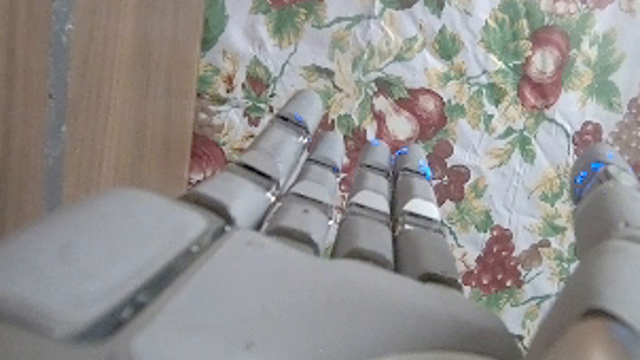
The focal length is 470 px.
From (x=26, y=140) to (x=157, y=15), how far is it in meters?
0.17

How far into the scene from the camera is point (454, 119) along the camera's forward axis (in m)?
0.54

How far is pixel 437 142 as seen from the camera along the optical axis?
21.75 inches

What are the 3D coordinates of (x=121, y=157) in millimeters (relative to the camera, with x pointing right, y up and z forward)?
(-132, 16, 378)

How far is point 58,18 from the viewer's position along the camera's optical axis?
27.2cm

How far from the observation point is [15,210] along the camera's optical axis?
26.8 centimetres

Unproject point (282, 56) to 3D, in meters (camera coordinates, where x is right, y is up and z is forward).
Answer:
(-0.034, 0.126, 0.534)

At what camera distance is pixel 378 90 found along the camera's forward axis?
539mm

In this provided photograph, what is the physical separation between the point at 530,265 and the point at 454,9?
12.78 inches

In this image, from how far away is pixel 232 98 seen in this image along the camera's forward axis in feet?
1.80

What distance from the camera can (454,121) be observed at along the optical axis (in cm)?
54.4

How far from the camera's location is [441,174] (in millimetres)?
563

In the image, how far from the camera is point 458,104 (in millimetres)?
539

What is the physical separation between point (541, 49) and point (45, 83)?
47.1 centimetres

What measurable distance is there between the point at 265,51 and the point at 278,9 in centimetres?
4.4

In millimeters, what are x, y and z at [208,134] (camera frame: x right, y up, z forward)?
(-112, 48, 560)
